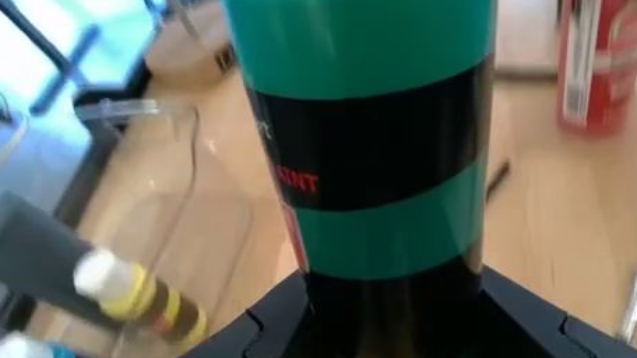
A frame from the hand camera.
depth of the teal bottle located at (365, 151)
0.059 m
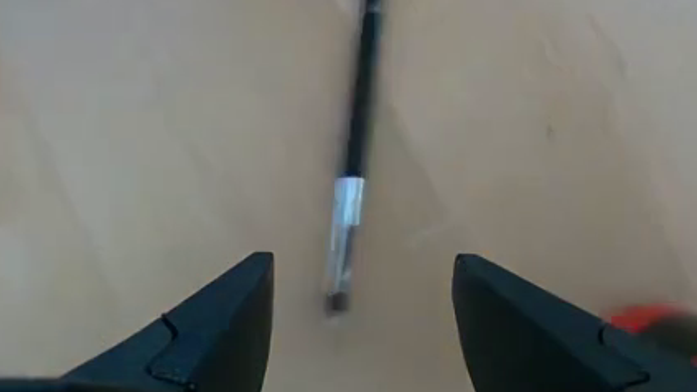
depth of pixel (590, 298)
0.142 m
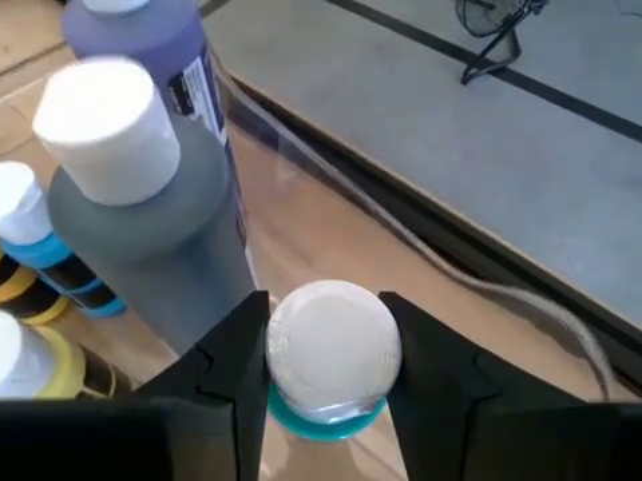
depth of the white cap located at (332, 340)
0.084 m
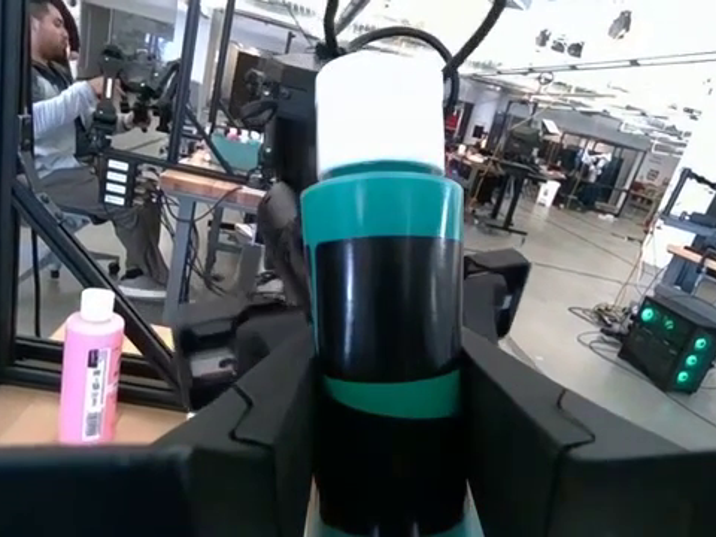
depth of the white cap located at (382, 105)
0.088 m
